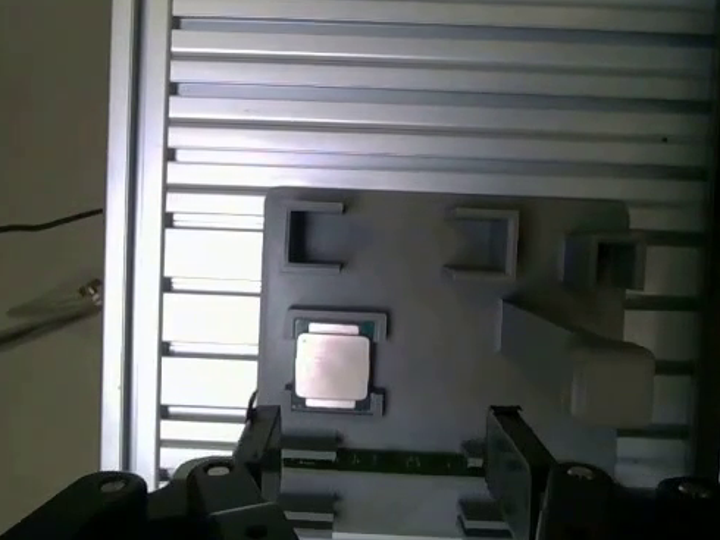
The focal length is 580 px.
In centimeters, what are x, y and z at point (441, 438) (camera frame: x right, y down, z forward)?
(4.9, 10.1, 35.6)

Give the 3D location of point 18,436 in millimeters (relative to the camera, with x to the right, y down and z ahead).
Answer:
(-702, 343, 1171)

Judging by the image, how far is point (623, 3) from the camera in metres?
0.344

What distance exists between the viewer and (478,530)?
1.114 feet

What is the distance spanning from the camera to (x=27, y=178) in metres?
1.132

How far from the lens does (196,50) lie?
0.343 metres

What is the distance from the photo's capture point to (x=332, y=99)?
13.62 inches

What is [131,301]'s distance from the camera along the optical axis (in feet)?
1.162

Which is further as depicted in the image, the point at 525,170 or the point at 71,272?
the point at 71,272

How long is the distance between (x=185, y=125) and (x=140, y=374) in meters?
0.156

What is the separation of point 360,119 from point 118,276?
0.176 meters

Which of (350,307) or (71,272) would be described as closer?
(350,307)

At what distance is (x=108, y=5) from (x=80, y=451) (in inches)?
35.57

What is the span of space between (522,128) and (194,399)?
0.851ft

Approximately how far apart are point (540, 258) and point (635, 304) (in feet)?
0.219

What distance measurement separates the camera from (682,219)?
0.355 m

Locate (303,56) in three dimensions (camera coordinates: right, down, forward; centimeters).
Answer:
(-3.4, -12.9, 34.5)

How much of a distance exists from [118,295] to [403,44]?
230mm

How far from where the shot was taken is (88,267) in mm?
1145

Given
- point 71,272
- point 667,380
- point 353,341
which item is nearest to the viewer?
point 353,341

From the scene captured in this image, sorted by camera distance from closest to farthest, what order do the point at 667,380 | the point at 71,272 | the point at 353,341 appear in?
the point at 353,341 → the point at 667,380 → the point at 71,272

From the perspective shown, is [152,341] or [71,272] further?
[71,272]

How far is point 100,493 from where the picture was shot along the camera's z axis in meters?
0.097
